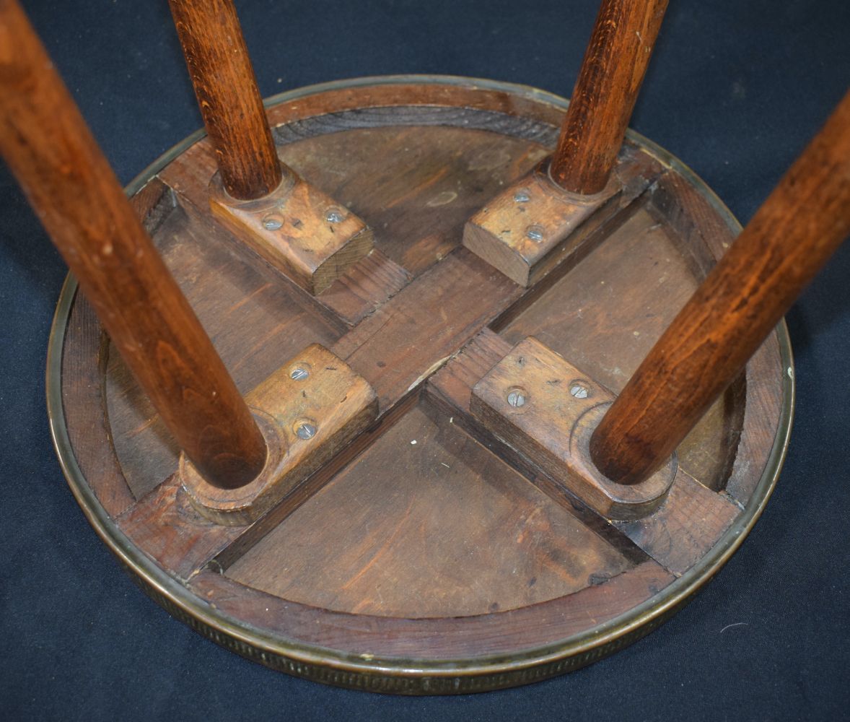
Please determine how far apart the wooden leg joint block at (560, 427) and the brass rim at (413, 668) are. Tell me briefly.
Roughly 5 in.
In this image, is the brass rim narrower than 20 in?
Yep
the depth at the brass rim? Tell me briefly.
23 in, roughly.
